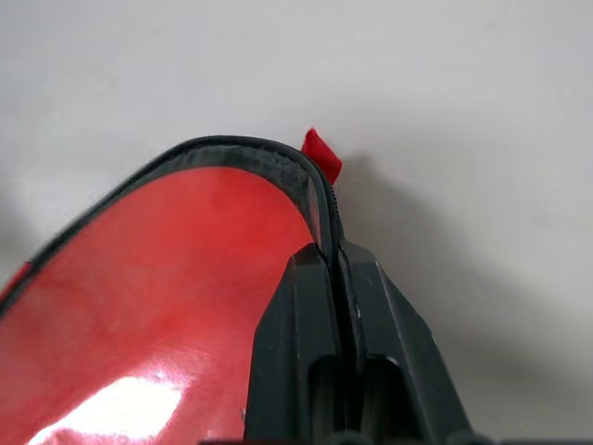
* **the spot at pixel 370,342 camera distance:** 0.062 meters
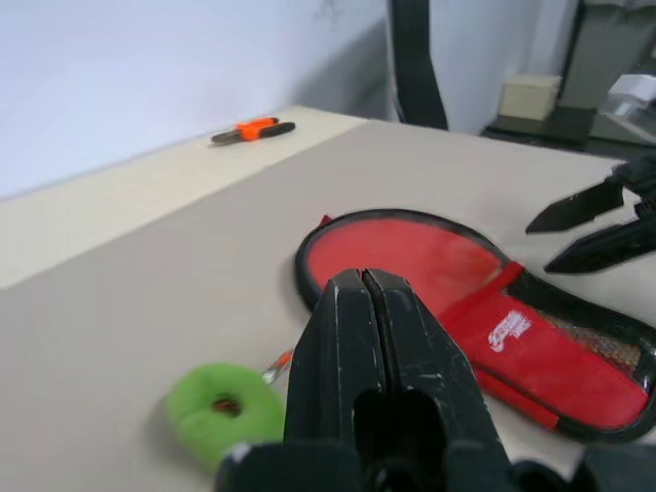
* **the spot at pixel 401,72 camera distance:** 0.843 meters
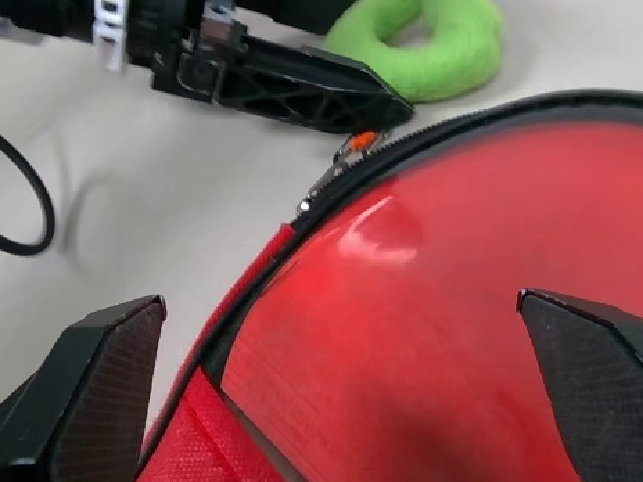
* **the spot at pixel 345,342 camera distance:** 0.155 meters
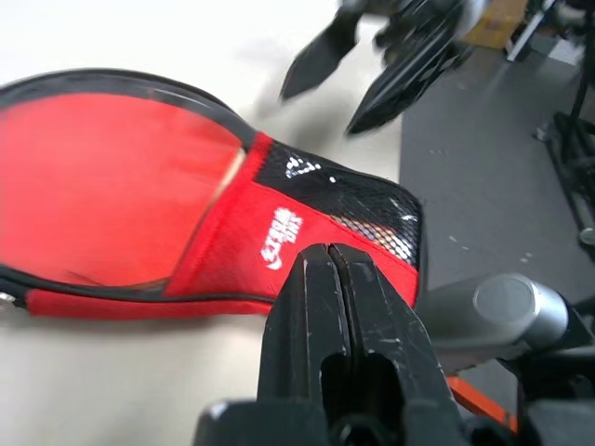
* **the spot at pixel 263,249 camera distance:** 0.177 meters
